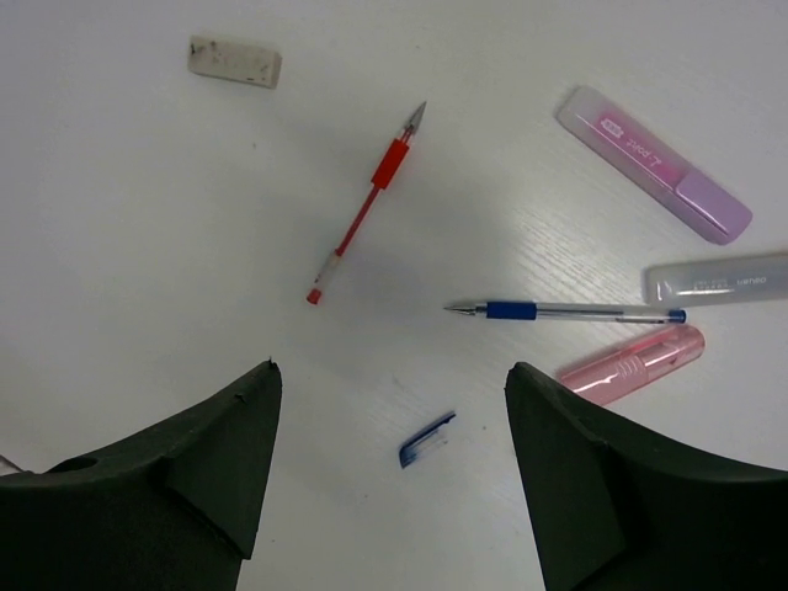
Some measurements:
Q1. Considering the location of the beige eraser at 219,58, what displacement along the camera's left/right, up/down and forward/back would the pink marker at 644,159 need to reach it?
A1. 24.0 cm left, 6.9 cm up and 2.9 cm forward

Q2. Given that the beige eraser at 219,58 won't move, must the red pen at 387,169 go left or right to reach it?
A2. left

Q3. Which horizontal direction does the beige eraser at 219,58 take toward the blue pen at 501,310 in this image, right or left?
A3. right

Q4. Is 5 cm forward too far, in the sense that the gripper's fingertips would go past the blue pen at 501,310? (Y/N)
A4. N

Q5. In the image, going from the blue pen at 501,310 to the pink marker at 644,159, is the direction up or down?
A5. up

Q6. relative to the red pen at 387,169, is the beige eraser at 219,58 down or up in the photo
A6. up

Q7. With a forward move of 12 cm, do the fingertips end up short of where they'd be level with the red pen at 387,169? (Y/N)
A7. Y

